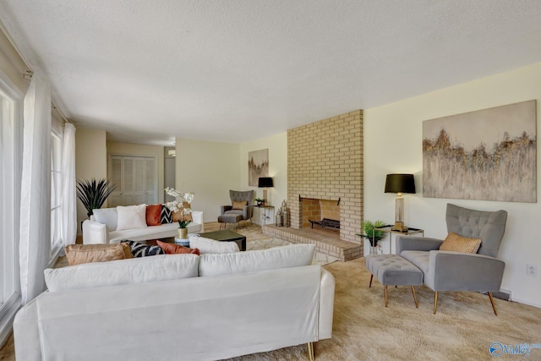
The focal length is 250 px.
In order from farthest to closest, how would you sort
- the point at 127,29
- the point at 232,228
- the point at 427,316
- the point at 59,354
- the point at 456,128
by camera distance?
the point at 232,228
the point at 456,128
the point at 427,316
the point at 127,29
the point at 59,354

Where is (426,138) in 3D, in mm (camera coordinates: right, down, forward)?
(2061, -559, 3289)

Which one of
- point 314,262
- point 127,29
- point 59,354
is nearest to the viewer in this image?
point 59,354

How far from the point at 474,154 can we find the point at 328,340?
2.59 meters

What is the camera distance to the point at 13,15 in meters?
1.72

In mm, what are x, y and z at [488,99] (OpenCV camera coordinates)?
(2419, -902, 2766)

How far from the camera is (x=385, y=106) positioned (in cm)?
380

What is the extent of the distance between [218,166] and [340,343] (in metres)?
6.16

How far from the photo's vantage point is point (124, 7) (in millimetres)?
1626

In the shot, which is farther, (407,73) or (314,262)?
(314,262)

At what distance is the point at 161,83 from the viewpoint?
9.65ft

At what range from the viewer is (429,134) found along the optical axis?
3252mm

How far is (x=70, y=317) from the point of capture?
1.35 m

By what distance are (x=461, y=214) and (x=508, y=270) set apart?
28.0 inches

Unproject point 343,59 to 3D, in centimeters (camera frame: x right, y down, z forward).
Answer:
(69, -114, 235)

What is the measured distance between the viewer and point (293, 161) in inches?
219

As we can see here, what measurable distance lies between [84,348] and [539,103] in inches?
164

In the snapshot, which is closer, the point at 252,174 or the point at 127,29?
the point at 127,29

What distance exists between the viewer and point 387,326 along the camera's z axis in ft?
7.02

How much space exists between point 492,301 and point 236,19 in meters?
3.34

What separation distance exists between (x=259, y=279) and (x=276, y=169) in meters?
4.66

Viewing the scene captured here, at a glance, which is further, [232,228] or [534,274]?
[232,228]

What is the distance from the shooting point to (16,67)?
223cm
